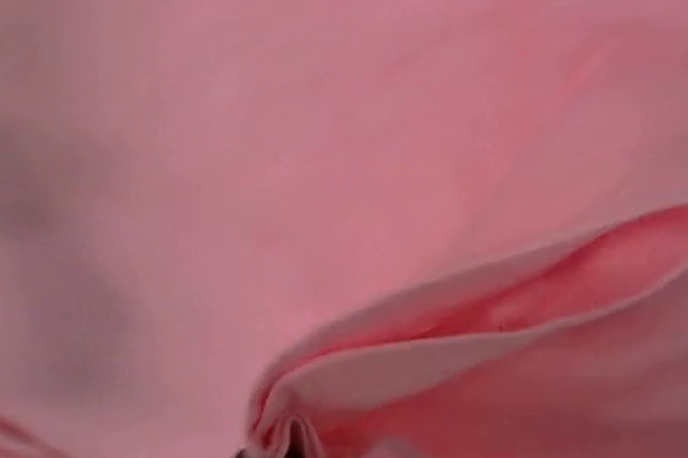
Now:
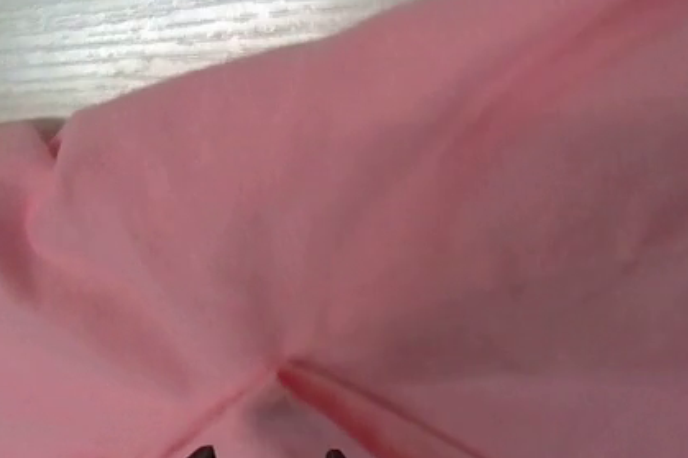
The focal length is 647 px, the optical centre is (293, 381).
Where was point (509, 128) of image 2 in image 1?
out of view
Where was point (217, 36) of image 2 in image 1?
out of view
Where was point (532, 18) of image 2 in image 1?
out of view
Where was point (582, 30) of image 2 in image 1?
out of view
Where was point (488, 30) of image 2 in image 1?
out of view
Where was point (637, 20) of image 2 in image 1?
out of view
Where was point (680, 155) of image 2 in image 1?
out of view
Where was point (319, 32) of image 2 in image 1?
out of view
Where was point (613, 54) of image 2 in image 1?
out of view
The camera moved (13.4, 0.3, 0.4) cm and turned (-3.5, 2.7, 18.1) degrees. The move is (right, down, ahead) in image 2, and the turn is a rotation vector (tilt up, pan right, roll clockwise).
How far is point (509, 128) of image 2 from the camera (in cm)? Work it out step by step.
Same point in image 1: out of view, so can't triangulate
Depth ≈ 13.7 cm
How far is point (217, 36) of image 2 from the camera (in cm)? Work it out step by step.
Same point in image 1: out of view, so can't triangulate
Depth ≈ 14.1 cm
